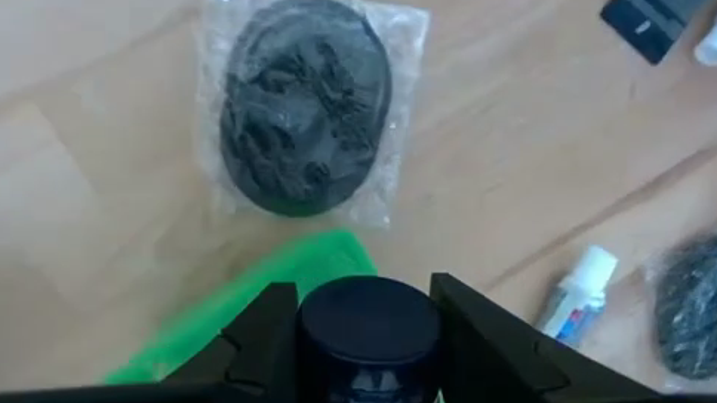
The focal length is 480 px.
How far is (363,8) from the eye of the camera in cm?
22.0

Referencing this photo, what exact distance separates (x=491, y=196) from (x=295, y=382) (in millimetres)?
198

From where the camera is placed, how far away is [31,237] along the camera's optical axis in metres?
0.198

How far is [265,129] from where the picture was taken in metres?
0.215

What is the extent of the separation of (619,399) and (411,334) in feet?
0.123

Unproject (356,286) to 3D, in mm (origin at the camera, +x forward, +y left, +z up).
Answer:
(97, 1, -17)

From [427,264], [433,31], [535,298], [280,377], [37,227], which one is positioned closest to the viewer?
[280,377]

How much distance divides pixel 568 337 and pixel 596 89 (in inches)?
5.29

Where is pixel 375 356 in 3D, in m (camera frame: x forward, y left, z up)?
(0.079, -0.003, -0.026)

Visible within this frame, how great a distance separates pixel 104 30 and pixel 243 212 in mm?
97

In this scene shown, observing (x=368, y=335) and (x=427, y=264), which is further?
(x=427, y=264)

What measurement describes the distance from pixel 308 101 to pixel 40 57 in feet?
0.368

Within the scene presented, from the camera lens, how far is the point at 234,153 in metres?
0.213

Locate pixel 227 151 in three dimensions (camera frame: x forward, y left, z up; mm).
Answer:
(213, 59, 22)

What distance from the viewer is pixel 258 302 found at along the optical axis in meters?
0.088

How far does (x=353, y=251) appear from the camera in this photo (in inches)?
7.24

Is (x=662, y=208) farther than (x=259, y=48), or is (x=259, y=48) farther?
(x=662, y=208)

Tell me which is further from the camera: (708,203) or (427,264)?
(708,203)

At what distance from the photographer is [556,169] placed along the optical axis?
0.269m

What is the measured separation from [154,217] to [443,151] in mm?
144

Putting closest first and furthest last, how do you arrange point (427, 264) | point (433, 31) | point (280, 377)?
point (280, 377) → point (433, 31) → point (427, 264)

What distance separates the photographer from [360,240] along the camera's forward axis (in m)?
0.244

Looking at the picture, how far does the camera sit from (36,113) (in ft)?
0.620
